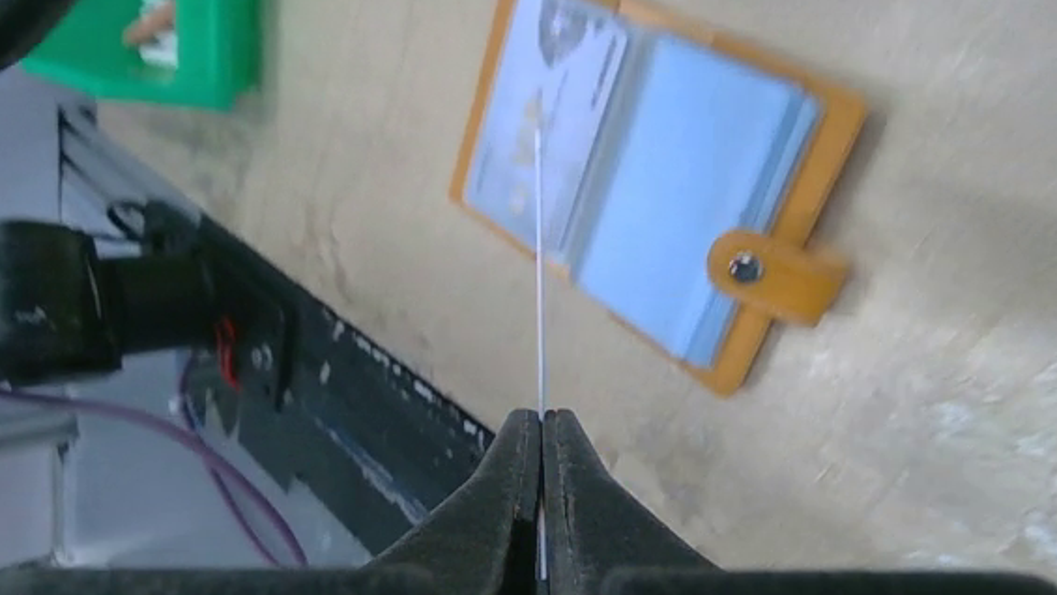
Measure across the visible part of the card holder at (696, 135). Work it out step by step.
Real size ≈ 10.0 cm
Opposite edges: (600, 302), (714, 29)
Apparent size = √((714 − 600)² + (302 − 29)²) = 296 px
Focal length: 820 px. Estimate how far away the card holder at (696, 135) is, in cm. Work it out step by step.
Distance from the camera = focal length × real size ÷ apparent size = 820 × 10.0 ÷ 296 = 27.7 cm
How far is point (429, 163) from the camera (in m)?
0.370
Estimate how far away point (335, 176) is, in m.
0.423
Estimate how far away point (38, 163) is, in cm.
69.2
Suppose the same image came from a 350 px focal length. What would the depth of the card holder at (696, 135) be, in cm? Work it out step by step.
Distance from the camera = focal length × real size ÷ apparent size = 350 × 10.0 ÷ 296 = 11.8 cm
